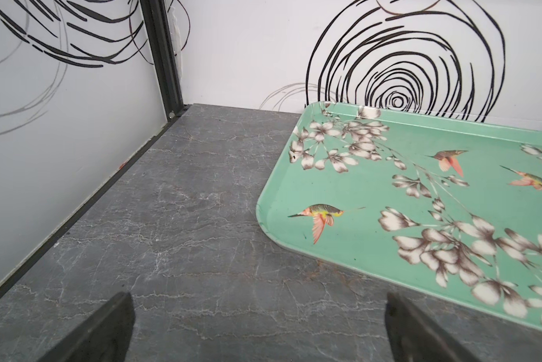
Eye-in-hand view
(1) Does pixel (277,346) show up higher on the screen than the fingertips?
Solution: No
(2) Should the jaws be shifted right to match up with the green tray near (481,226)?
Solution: Yes
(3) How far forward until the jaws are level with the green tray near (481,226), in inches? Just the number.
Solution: 5.5
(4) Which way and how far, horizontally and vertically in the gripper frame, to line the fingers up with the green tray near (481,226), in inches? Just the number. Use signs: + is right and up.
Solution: (8.8, -3.6)
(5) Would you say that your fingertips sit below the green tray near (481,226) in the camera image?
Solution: Yes
